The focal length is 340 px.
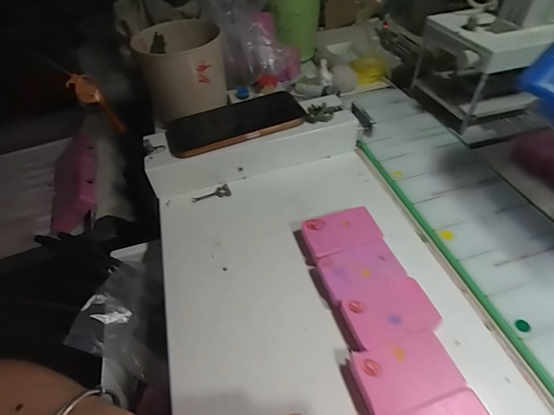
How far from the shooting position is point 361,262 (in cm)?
30.1

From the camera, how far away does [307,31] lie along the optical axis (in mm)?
634

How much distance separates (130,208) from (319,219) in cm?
33.0

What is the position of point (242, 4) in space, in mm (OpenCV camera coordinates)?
(-47, -274, 456)

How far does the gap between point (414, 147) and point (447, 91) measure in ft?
0.34

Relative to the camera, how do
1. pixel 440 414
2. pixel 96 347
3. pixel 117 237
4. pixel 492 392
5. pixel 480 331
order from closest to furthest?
pixel 440 414, pixel 492 392, pixel 480 331, pixel 96 347, pixel 117 237

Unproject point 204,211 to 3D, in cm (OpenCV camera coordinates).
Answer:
(-8.4, 0.4, 38.7)

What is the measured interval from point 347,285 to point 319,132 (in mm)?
198

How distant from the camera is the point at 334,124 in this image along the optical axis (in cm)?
41.1

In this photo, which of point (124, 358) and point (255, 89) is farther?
point (255, 89)

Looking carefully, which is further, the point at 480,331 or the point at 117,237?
the point at 117,237

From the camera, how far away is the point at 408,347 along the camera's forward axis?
25.0cm

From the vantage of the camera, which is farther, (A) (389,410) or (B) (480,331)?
(B) (480,331)

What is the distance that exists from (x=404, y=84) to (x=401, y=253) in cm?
35.8

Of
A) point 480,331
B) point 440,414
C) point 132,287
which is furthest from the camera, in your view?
point 132,287

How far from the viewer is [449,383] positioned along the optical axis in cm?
23.2

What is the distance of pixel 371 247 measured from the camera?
1.016 ft

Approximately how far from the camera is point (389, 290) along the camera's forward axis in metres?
0.28

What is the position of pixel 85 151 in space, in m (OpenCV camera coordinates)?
(-0.326, -0.095, 0.575)

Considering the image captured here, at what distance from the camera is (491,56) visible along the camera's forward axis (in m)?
0.37

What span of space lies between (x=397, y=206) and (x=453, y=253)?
0.250 feet

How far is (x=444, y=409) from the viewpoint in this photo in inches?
8.72

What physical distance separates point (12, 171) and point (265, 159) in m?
0.55
